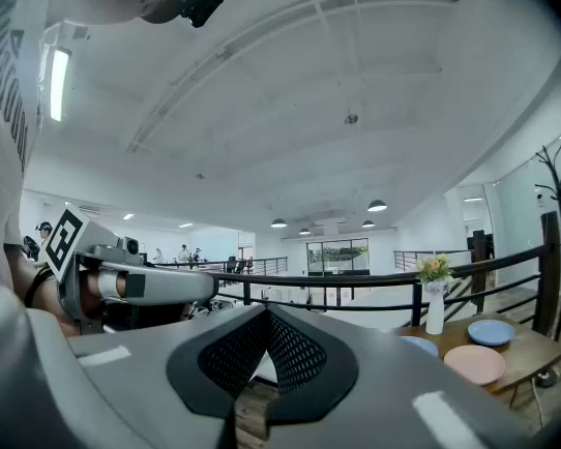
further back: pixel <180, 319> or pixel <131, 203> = Pixel <131, 203>
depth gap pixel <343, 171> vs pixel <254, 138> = 1.26 metres
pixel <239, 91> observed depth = 1.99 metres
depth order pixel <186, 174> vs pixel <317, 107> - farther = Pixel <186, 174>
